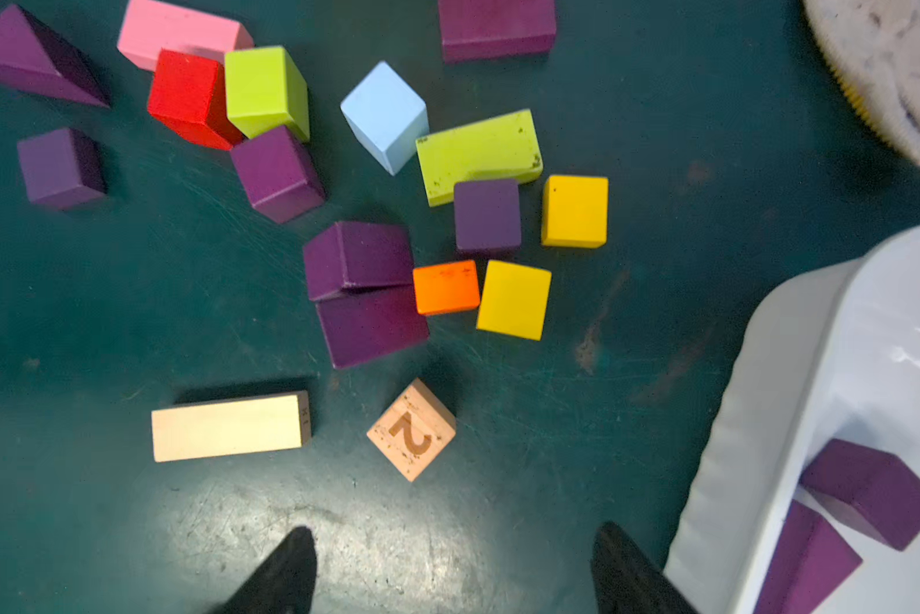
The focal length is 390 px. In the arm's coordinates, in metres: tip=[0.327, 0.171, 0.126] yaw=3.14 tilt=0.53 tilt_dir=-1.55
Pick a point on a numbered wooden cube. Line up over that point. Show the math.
Numbered wooden cube: at (412, 430)
Where the gripper would land: (450, 448)
Offset right in the image ≈ -0.017 m
Offset up in the image ≈ 0.013 m
Image right, in the arm's axes = (cos(yaw), sin(yaw)) = (cos(3.14), sin(3.14)) = (-1.000, 0.002)
Image up, in the arm's axes = (-sin(yaw), cos(yaw)) = (-0.002, -1.000)
Move = offset right × image right + offset up × image up = -0.017 × (-1.000, 0.002) + 0.013 × (-0.002, -1.000) = (0.017, -0.013) m
Goal = tip + move = (0.327, 0.171) + (0.017, -0.013) = (0.344, 0.158) m
Length of the move = √(0.017² + (-0.013)²) = 0.021 m
Lined up already (within 0.02 m)? 0.021 ≥ 0.02, so no
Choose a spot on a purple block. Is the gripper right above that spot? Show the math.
Purple block: at (872, 492)
Where the gripper would land: (450, 448)
Offset right in the image ≈ 0.185 m
Offset up in the image ≈ -0.011 m
Image right, in the arm's axes = (cos(yaw), sin(yaw)) = (cos(3.14), sin(3.14)) = (-1.000, 0.002)
Image up, in the arm's axes = (-sin(yaw), cos(yaw)) = (-0.002, -1.000)
Move = offset right × image right + offset up × image up = 0.185 × (-1.000, 0.002) + (-0.011) × (-0.002, -1.000) = (-0.185, 0.011) m
Goal = tip + move = (0.327, 0.171) + (-0.185, 0.011) = (0.142, 0.182) m
Length of the move = √((-0.185)² + 0.011²) = 0.185 m
Lined up (within 0.02 m)? 0.185 ≥ 0.02, so no
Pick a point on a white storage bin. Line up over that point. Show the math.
White storage bin: at (762, 375)
Where the gripper would land: (450, 448)
Offset right in the image ≈ 0.137 m
Offset up in the image ≈ 0.037 m
Image right, in the arm's axes = (cos(yaw), sin(yaw)) = (cos(3.14), sin(3.14)) = (-1.000, 0.002)
Image up, in the arm's axes = (-sin(yaw), cos(yaw)) = (-0.002, -1.000)
Move = offset right × image right + offset up × image up = 0.137 × (-1.000, 0.002) + 0.037 × (-0.002, -1.000) = (-0.137, -0.037) m
Goal = tip + move = (0.327, 0.171) + (-0.137, -0.037) = (0.190, 0.134) m
Length of the move = √((-0.137)² + (-0.037)²) = 0.142 m
Lined up already (within 0.02 m)? 0.142 ≥ 0.02, so no
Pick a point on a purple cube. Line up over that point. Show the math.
Purple cube: at (486, 215)
Where the gripper would land: (450, 448)
Offset right in the image ≈ 0.017 m
Offset up in the image ≈ 0.106 m
Image right, in the arm's axes = (cos(yaw), sin(yaw)) = (cos(3.14), sin(3.14)) = (-1.000, 0.002)
Image up, in the arm's axes = (-sin(yaw), cos(yaw)) = (-0.002, -1.000)
Move = offset right × image right + offset up × image up = 0.017 × (-1.000, 0.002) + 0.106 × (-0.002, -1.000) = (-0.017, -0.106) m
Goal = tip + move = (0.327, 0.171) + (-0.017, -0.106) = (0.310, 0.065) m
Length of the move = √((-0.017)² + (-0.106)²) = 0.107 m
Lined up already (within 0.02 m)? 0.107 ≥ 0.02, so no
